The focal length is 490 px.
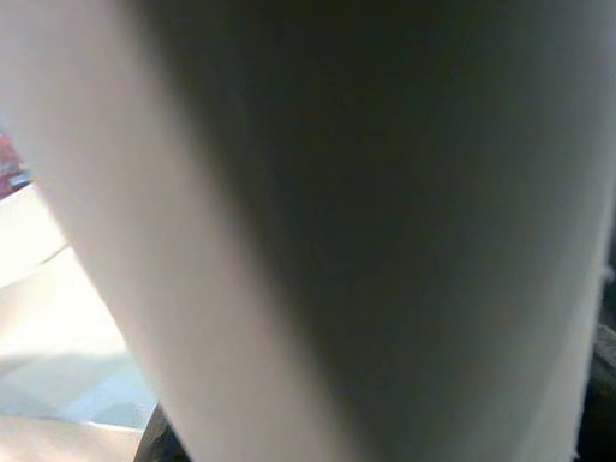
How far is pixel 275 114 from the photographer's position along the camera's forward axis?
44mm

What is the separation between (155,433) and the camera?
0.07 meters

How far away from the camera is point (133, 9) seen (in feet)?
0.14

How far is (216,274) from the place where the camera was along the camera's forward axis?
5.1cm

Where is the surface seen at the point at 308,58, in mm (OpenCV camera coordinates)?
(0, -15, 42)

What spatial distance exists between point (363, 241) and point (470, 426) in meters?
0.03

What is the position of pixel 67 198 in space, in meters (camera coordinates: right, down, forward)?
(-0.028, -0.004, 0.058)

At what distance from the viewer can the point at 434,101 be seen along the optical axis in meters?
0.04

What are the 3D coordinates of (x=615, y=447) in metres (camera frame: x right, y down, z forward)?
(0.040, 0.028, 0.062)

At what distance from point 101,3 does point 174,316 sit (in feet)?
0.11

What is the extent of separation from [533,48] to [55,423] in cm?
18.6

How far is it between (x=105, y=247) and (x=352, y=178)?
3.1 centimetres

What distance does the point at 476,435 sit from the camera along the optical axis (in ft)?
0.19

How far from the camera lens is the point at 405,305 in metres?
0.05

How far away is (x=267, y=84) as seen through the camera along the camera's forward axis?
1.69 inches

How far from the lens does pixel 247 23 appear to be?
4.1cm
